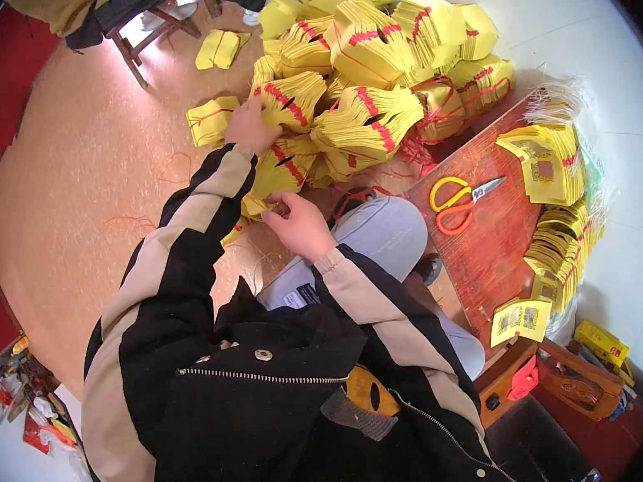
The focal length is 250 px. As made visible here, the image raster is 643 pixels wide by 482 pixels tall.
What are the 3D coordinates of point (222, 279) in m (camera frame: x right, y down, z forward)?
(-0.378, 0.149, 0.911)

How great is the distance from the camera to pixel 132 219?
2.663 feet

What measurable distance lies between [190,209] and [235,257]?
58.8 centimetres

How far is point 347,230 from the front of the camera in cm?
43.4

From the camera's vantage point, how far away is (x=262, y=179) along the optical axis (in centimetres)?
52.4

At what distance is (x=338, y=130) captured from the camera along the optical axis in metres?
0.38

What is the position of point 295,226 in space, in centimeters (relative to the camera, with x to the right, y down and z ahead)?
(-3.9, -2.1, 38.3)

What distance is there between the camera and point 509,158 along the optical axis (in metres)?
0.46

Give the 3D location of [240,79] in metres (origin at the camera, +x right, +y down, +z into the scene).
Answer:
(-0.287, -0.597, 0.759)

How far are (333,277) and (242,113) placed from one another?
345mm

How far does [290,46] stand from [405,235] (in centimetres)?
46.5

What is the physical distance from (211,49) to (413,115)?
715 millimetres

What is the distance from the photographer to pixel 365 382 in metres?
0.29

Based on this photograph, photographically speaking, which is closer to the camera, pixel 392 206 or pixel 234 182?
pixel 234 182

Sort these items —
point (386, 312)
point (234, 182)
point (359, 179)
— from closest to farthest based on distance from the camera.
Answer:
1. point (386, 312)
2. point (234, 182)
3. point (359, 179)

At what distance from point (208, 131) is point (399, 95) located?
0.58 m

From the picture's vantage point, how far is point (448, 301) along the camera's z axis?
1047 millimetres

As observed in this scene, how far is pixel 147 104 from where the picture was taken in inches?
27.91

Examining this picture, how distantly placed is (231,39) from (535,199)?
1026mm

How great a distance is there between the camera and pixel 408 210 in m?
0.43

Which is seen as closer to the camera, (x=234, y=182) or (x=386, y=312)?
(x=386, y=312)

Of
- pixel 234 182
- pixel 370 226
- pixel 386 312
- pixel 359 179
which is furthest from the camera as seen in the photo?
pixel 359 179

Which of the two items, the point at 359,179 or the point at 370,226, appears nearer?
the point at 370,226
